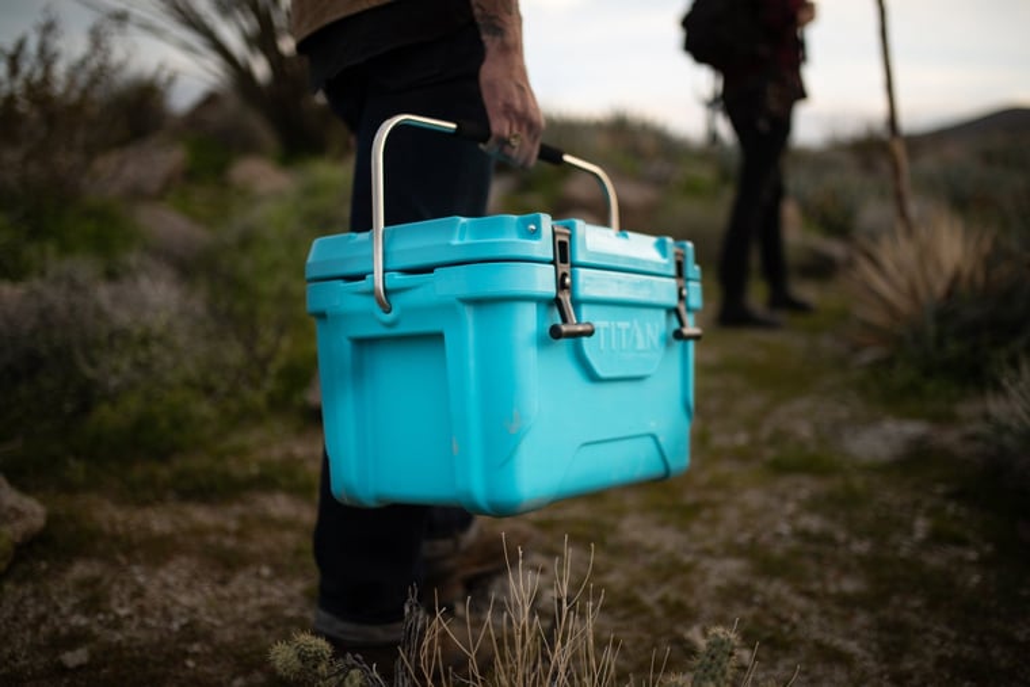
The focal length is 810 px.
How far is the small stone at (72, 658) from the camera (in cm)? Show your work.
Endpoints: (59, 662), (90, 653)
True size ≈ 6.7 cm
Size in the image = √((90 − 59)² + (662 − 653)²) = 32 px
Distance from the camera = focal length × true size / size in the image = 810 × 6.7 / 32 = 169.6 cm
